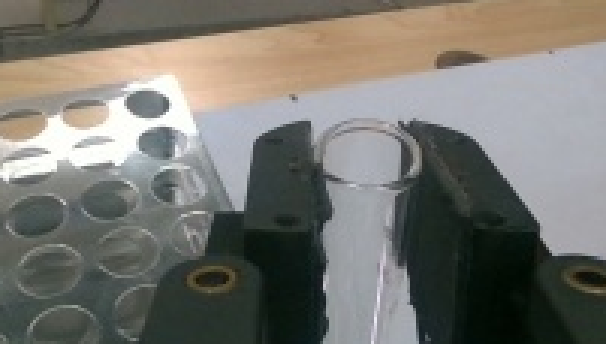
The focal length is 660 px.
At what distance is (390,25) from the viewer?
50.3 centimetres

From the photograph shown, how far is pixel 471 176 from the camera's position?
0.300 ft

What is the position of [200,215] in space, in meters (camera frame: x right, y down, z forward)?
(-0.034, 0.015, 0.219)

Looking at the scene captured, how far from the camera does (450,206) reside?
8.6 cm

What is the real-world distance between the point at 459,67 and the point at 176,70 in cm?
18.7

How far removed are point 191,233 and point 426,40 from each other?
0.332 metres

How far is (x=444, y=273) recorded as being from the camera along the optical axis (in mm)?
86

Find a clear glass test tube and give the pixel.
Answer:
(363, 261)

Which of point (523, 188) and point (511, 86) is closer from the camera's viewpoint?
point (523, 188)

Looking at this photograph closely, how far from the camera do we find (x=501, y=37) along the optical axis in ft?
1.674

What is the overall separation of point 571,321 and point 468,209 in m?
0.021

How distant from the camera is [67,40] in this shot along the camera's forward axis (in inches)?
59.34

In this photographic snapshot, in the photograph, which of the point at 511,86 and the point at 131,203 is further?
the point at 511,86

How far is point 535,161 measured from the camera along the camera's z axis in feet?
1.237

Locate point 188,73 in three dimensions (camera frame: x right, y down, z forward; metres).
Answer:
(-0.075, -0.064, 0.427)

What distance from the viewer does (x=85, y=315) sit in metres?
0.187

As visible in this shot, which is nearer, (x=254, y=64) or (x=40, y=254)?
(x=40, y=254)

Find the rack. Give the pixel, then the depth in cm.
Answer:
(34,245), 20.2 cm

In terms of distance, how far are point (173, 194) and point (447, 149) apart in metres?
0.142
